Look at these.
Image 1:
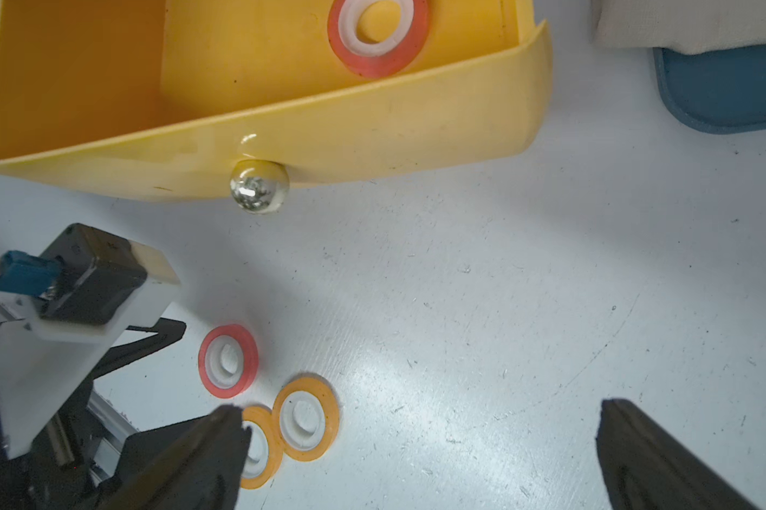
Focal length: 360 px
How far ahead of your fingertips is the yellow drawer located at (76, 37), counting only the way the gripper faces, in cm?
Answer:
13.9
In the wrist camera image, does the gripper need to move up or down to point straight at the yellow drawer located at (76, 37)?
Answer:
up
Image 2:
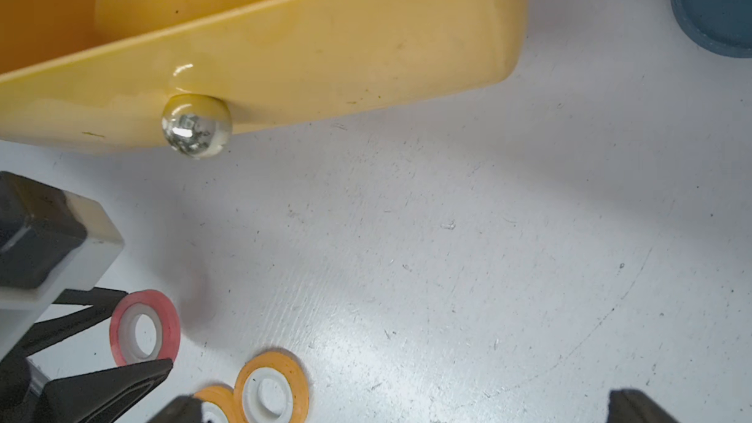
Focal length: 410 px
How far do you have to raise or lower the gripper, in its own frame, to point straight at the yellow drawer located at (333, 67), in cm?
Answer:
up by 5.7
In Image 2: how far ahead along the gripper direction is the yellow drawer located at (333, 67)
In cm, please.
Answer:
6.5
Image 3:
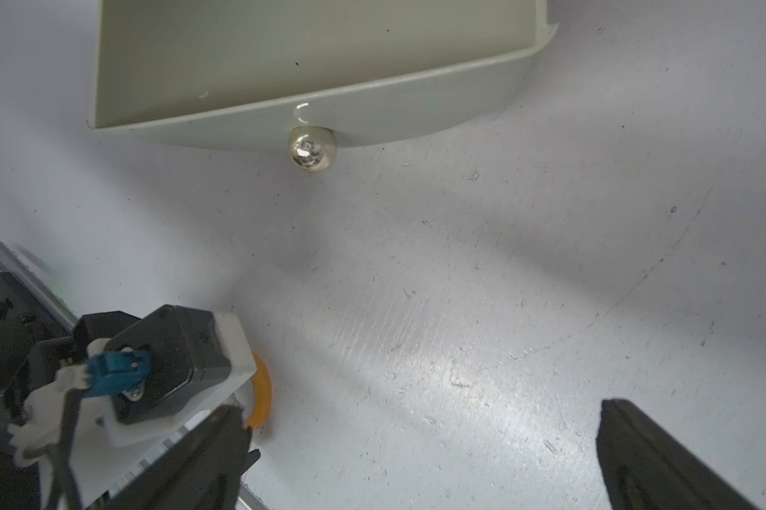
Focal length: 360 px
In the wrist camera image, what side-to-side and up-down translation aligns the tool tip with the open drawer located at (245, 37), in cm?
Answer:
left by 10.3; up by 7.4
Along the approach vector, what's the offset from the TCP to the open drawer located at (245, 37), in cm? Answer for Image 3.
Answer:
19.7
